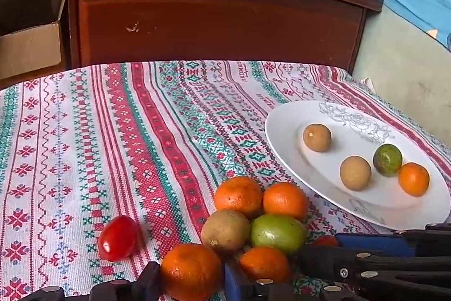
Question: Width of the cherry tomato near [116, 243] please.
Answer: 2.1 cm

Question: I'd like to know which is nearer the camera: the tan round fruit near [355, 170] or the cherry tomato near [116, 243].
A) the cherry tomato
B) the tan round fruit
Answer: A

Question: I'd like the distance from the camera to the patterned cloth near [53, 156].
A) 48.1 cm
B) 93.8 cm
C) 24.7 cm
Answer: C

